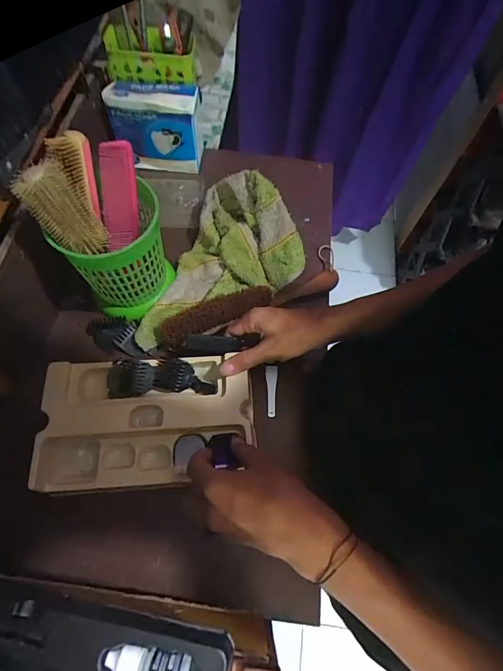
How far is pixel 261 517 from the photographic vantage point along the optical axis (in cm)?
27.4

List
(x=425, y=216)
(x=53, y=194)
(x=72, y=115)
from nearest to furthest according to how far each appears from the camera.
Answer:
(x=53, y=194)
(x=72, y=115)
(x=425, y=216)

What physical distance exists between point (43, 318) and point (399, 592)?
47.8cm

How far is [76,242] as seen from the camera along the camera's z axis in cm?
38.2

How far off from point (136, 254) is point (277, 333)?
0.176 metres

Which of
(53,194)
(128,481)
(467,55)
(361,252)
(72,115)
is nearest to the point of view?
(53,194)

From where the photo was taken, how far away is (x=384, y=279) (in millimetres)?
1536

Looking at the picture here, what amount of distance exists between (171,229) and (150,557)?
0.440 metres

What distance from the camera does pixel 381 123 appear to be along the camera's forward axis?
1024 millimetres

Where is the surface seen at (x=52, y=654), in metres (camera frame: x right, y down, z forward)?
(-0.115, 0.185, 0.211)

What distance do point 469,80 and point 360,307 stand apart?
111.6 cm

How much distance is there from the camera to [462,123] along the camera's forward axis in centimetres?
116.1

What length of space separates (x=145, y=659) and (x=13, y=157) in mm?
415

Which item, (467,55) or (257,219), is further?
(467,55)

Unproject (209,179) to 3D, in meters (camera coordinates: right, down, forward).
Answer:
(-0.086, -0.319, 0.747)

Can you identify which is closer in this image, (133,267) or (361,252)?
(133,267)

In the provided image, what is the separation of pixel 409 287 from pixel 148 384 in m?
0.307

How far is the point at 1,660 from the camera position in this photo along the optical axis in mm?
208

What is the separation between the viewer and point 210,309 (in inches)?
18.60

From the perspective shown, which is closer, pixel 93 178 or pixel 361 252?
pixel 93 178

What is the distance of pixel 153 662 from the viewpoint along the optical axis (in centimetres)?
20.7

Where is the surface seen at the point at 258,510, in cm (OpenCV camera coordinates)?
(0.5, 13.3, 27.7)

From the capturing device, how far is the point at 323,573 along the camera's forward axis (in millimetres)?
252
